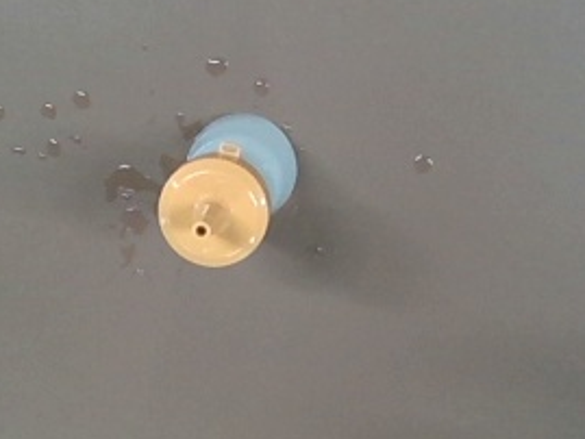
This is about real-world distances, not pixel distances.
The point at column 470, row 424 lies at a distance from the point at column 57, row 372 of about 29.2 centimetres.
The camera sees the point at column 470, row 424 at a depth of 58.1 centimetres.
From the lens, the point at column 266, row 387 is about 58.4 centimetres away.
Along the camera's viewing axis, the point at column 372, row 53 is 53.9 centimetres out.
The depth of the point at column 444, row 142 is 54.7 centimetres.
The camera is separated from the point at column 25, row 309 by 58.3 centimetres.
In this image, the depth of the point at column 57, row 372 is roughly 59.0 centimetres.
